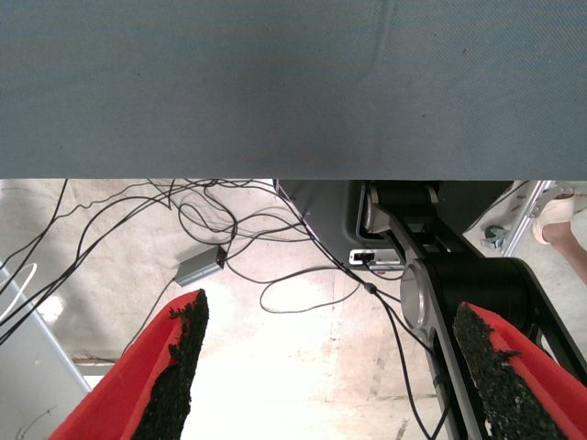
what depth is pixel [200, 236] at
About 1.40 m
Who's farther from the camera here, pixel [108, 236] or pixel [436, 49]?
Pixel [108, 236]
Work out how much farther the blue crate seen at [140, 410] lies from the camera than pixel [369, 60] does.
There isn't a blue crate in this view.
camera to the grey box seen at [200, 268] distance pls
About 1.39 m
